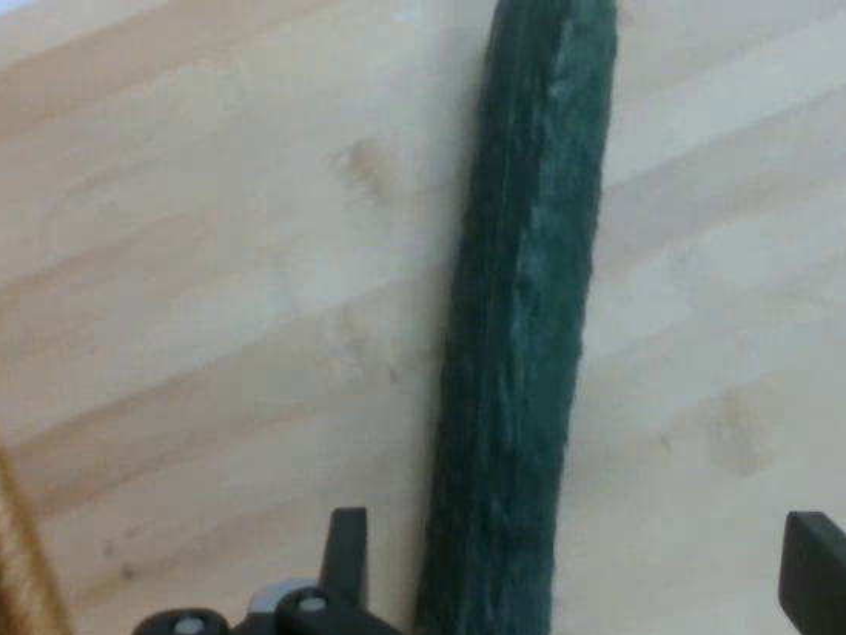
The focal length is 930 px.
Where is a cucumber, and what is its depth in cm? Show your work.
Pixel: (532, 211)
Edges: (449, 327), (579, 343)
Span in pixels = √((579 - 449)² + (343 - 327)²) = 131 px
True span ≈ 3.7 cm
Depth = focal length × true span / span in pixels = 930 × 3.7 / 131 = 26.3 cm
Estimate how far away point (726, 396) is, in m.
0.279
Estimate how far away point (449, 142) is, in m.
0.299
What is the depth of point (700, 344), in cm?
28.3
